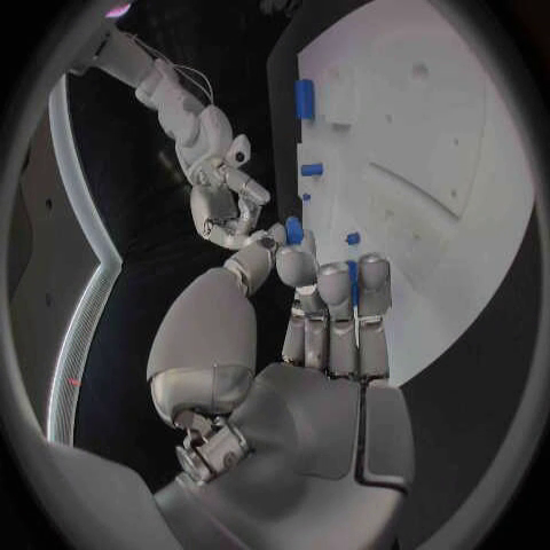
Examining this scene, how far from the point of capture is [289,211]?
0.545m

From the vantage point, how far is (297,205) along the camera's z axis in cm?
44.2

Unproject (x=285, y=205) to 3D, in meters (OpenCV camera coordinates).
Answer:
(0.030, -0.210, 0.573)

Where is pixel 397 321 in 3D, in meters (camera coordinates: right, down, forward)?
(0.137, 0.044, 0.145)

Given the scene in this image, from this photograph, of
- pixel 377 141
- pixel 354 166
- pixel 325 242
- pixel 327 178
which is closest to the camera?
pixel 377 141

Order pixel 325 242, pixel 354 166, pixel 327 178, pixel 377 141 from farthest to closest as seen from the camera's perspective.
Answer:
pixel 325 242 > pixel 327 178 > pixel 354 166 > pixel 377 141

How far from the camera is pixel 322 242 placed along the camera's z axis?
0.313 m

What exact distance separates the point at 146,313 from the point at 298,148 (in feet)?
3.749

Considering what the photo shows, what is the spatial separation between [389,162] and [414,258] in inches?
3.01

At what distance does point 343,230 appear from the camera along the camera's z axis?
0.746 feet

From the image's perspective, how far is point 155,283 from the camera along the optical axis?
3.191 ft

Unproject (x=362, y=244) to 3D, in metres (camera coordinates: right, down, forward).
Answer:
(0.113, -0.032, 0.188)

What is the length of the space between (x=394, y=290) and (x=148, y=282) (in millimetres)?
1437

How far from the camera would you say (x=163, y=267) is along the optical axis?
3.517 feet

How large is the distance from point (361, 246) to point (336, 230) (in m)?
0.066

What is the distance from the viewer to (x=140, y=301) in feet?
2.843

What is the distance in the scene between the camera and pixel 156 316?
0.784 metres

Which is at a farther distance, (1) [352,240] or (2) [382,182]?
(1) [352,240]

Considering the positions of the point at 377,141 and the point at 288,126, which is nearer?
the point at 377,141

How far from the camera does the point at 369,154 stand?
13.3 centimetres

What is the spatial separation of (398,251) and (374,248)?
0.127 ft

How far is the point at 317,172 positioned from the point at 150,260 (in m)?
1.550

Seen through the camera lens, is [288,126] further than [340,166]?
Yes
